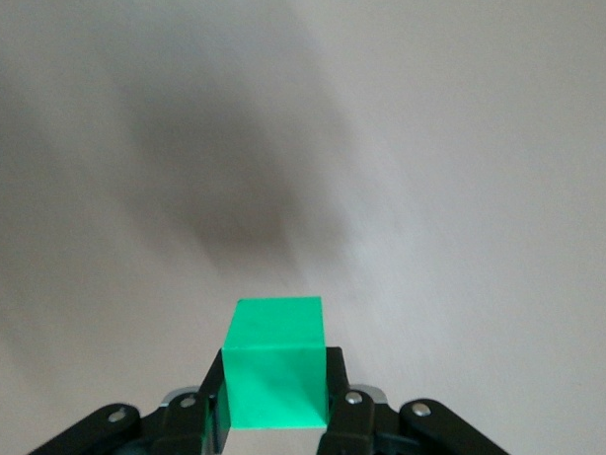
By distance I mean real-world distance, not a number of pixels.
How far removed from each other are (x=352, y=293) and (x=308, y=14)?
17.0cm

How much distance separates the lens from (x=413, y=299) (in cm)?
24.5

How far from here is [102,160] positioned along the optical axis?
9.18 inches

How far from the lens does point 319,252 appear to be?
24.1 centimetres

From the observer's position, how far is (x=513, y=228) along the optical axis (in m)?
0.237

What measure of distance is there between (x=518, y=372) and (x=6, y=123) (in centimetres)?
36.2

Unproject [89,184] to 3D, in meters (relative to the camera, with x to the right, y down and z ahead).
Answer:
(-0.132, -0.027, 0.235)

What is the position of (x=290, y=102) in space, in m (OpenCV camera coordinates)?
(-0.007, -0.074, 0.227)

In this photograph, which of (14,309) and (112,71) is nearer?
(112,71)

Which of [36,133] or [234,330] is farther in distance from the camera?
[36,133]

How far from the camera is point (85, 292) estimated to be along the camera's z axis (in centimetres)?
24.6

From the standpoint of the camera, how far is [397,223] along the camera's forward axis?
0.238 meters

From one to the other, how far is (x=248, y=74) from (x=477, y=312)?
207 millimetres

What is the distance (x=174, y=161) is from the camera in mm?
233

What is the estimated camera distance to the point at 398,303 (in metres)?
0.246

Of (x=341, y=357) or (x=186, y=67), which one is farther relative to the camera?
(x=186, y=67)

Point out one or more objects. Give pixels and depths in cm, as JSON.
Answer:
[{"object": "green cube", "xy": [277, 370], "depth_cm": 12.5}]

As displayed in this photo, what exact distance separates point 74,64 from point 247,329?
19.7 centimetres
